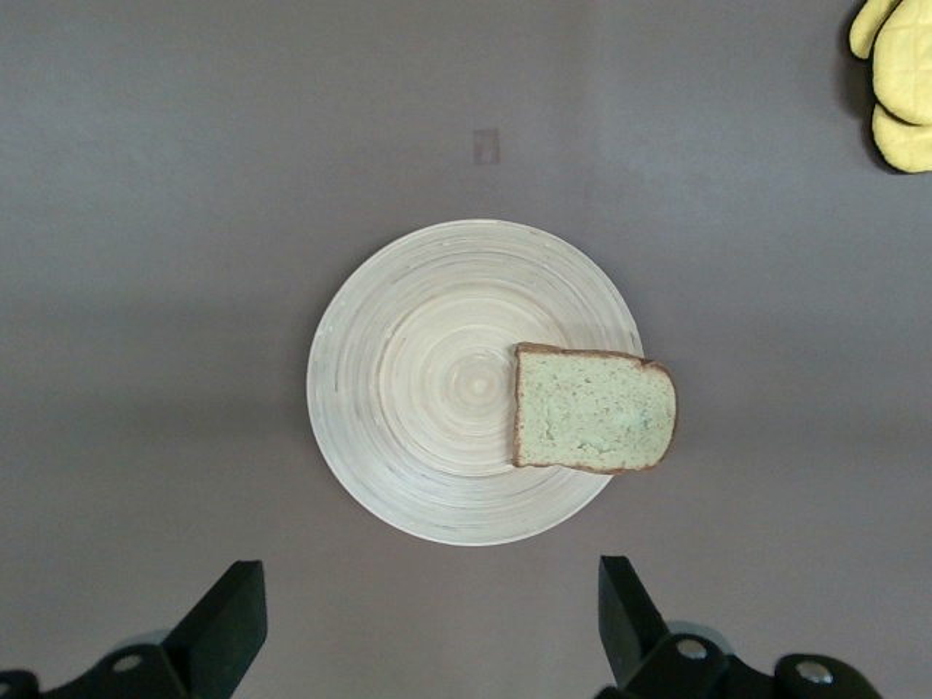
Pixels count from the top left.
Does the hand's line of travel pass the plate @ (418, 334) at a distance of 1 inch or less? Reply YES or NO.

NO

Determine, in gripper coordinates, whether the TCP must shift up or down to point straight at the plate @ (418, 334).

up

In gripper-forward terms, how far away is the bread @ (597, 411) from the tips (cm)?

33.4 centimeters

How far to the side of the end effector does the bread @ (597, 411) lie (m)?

right by 0.122 meters

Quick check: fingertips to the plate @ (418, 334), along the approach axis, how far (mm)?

350 millimeters

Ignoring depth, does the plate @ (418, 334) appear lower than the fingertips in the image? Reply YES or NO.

NO

